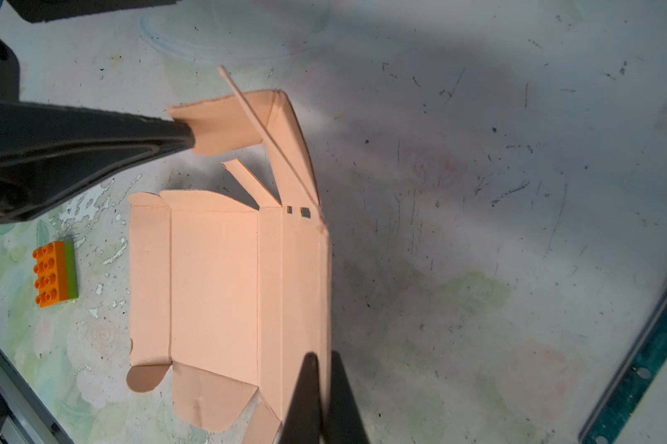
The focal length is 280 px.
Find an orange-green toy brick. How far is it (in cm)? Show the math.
Pixel: (55, 266)
Edges: (51, 242), (57, 302)
Apparent size = √((57 - 51)² + (302 - 242)²) = 60 px
Real size ≈ 6.4 cm
Depth = focal length · real size / apparent size = 280 · 6.4 / 60 = 29.9 cm
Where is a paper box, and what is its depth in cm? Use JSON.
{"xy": [230, 273], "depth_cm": 23.2}
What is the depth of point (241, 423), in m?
0.24
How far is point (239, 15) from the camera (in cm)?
29.6
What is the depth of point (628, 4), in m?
0.20
